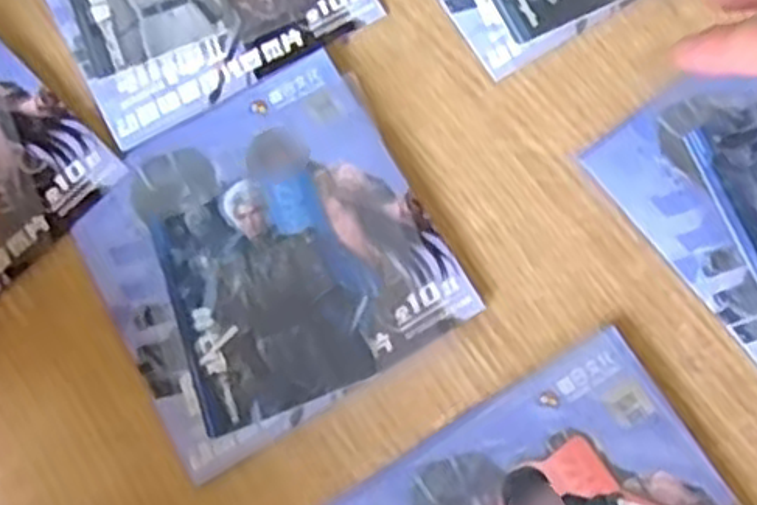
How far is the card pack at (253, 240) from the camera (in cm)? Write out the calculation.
Edge pixels: (126, 344), (405, 176)
Real size ≈ 13.2 cm
Size in the image = √((405 - 126)² + (344 - 176)²) = 326 px
Focal length ≈ 960 px
Depth = focal length × real size / size in the image = 960 × 13.2 / 326 = 38.9 cm
